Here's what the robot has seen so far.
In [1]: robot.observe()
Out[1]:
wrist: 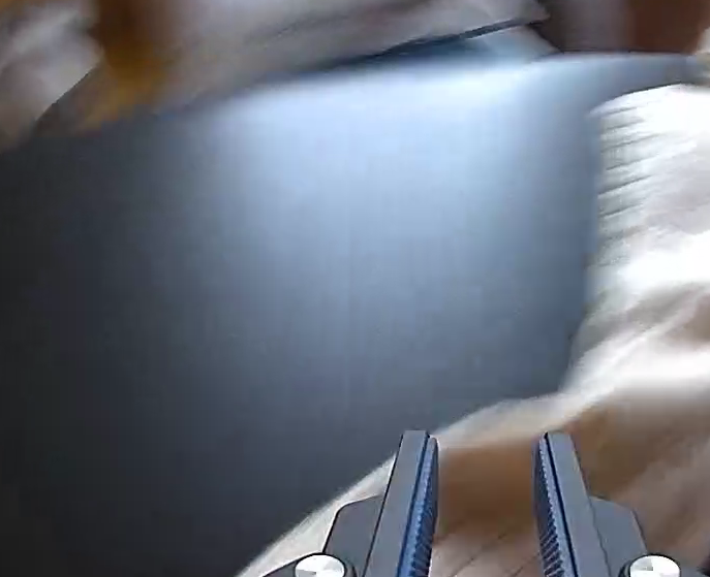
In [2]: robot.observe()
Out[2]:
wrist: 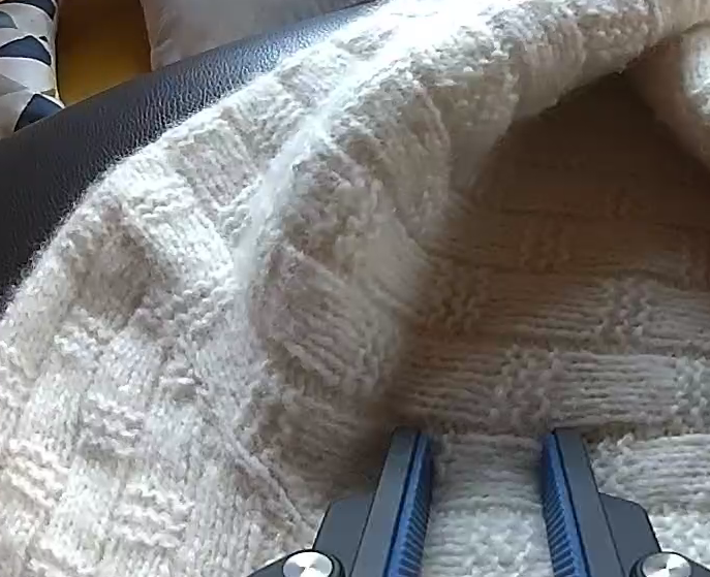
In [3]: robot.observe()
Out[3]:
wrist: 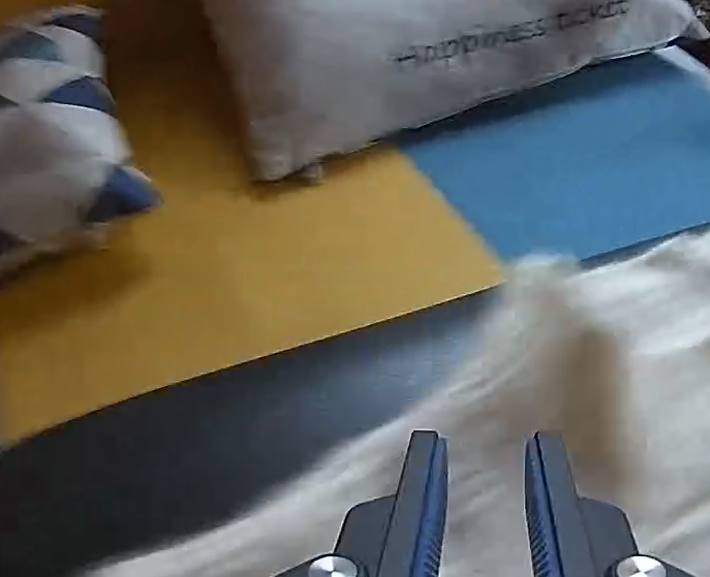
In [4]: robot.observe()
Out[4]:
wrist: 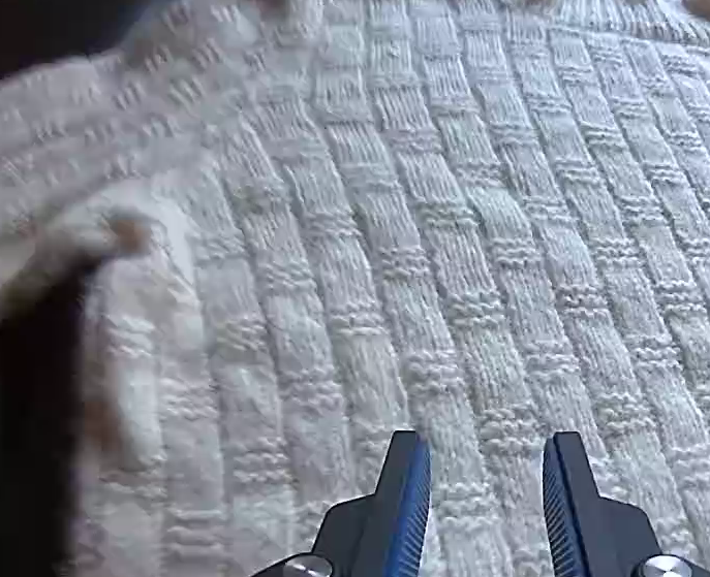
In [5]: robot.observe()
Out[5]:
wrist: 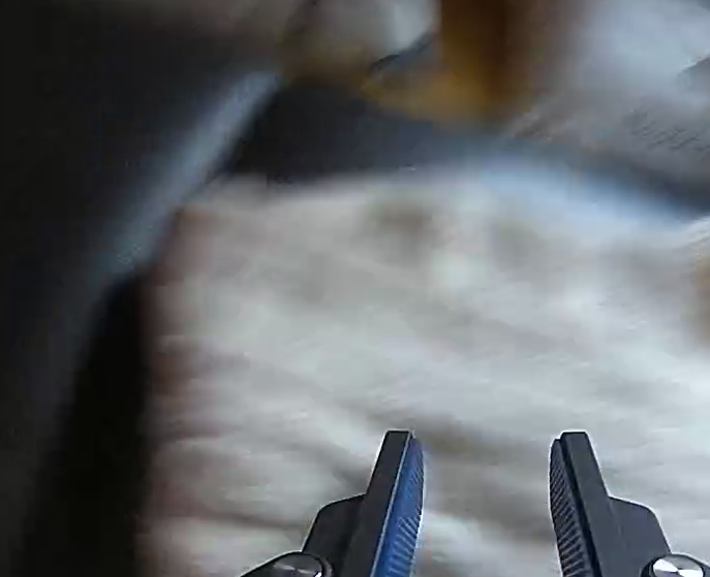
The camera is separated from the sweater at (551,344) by 0.165 m.
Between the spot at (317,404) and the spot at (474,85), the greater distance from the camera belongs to the spot at (474,85).
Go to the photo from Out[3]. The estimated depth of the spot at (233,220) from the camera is 0.471 m.
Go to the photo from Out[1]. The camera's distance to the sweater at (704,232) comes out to 0.281 m.
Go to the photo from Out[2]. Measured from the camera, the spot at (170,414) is 0.131 m away.
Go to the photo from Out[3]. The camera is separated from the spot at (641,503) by 0.130 m.
